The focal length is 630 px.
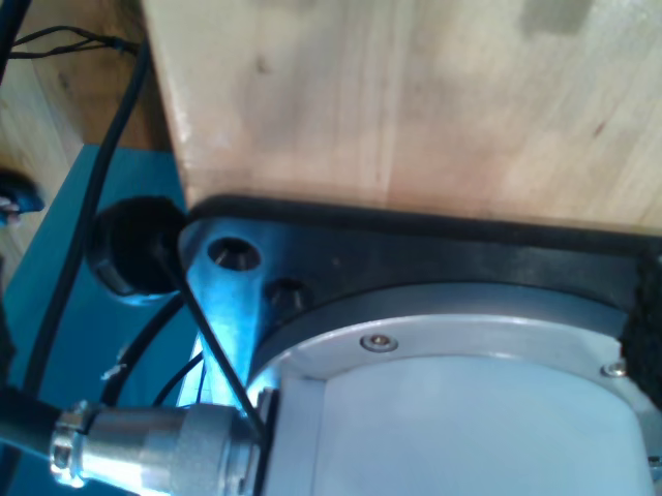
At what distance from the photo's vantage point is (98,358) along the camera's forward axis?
846mm

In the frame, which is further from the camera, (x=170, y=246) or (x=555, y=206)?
(x=170, y=246)

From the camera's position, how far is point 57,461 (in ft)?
0.489

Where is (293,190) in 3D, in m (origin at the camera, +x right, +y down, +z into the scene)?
(-0.007, -0.012, 0.126)

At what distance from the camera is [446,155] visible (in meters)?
0.114

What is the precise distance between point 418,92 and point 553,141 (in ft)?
0.083

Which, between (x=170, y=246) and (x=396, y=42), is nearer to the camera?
(x=396, y=42)

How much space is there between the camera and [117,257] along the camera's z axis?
0.140 m

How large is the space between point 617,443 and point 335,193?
0.081 metres

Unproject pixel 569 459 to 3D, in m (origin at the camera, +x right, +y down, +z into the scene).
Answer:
(0.048, 0.041, 0.126)

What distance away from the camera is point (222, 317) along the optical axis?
0.508 feet

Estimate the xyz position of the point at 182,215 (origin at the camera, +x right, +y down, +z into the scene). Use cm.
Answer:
(-3.4, -0.9, 14.7)

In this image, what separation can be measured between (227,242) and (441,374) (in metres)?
0.054

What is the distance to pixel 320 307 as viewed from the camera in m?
0.142

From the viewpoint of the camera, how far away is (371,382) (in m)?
0.141

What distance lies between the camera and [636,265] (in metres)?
0.124

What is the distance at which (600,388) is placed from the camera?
0.143m

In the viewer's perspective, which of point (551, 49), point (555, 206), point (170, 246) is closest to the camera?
point (551, 49)

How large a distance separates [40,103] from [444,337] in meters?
1.156

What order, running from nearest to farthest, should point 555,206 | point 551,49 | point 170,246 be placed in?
1. point 551,49
2. point 555,206
3. point 170,246

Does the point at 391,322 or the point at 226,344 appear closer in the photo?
the point at 391,322

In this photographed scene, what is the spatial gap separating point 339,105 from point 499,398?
0.226 ft
